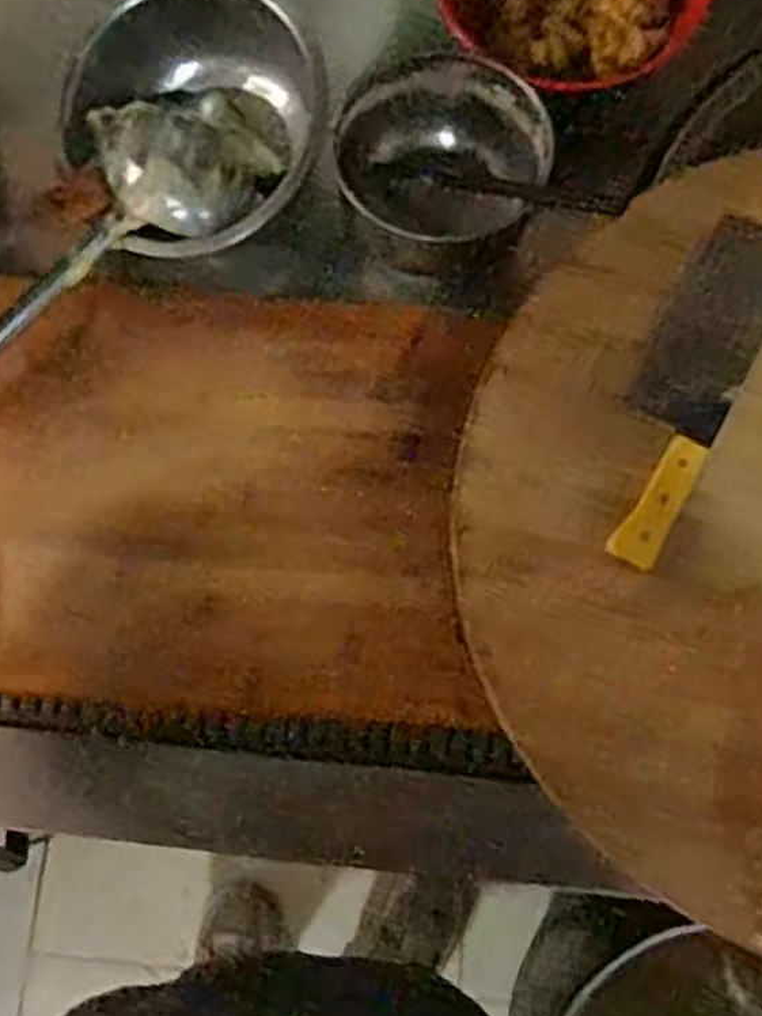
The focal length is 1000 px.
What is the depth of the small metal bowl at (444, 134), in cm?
76.1
